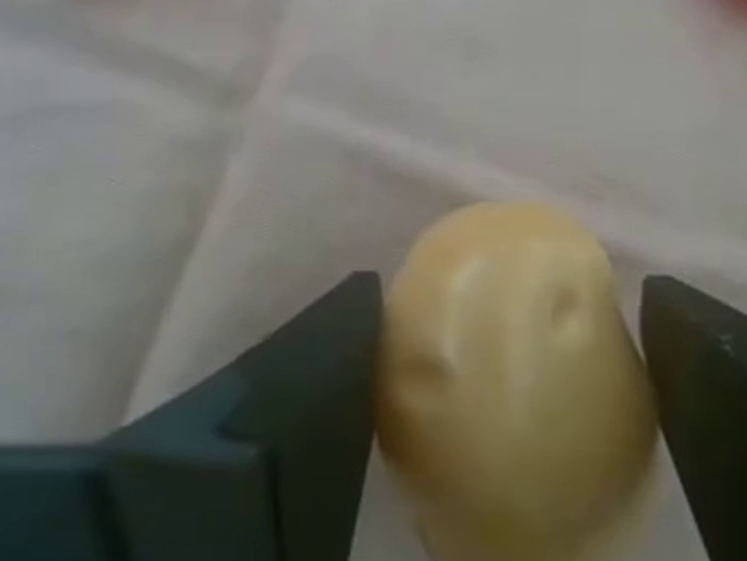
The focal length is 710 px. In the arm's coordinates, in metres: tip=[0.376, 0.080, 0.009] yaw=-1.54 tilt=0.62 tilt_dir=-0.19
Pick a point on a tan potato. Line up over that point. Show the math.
Tan potato: at (514, 388)
Going straight down, the gripper lands at: (509, 325)
Gap right in the image ≈ -0.005 m
Gap up in the image ≈ -0.009 m
Image right, in the arm's axes = (cos(yaw), sin(yaw)) = (cos(-1.54), sin(-1.54)) = (0.031, -1.000)
Image up, in the arm's axes = (-sin(yaw), cos(yaw)) = (1.000, 0.031)
Move = gap right × image right + gap up × image up = -0.005 × (0.031, -1.000) + (-0.009) × (1.000, 0.031) = (-0.009, 0.005) m
New position = tip + move = (0.376, 0.080) + (-0.009, 0.005) = (0.367, 0.085) m
Length of the move = √((-0.009)² + 0.005²) = 0.010 m
Lined up before moving (within 0.02 m)? 0.010 < 0.02, so yes
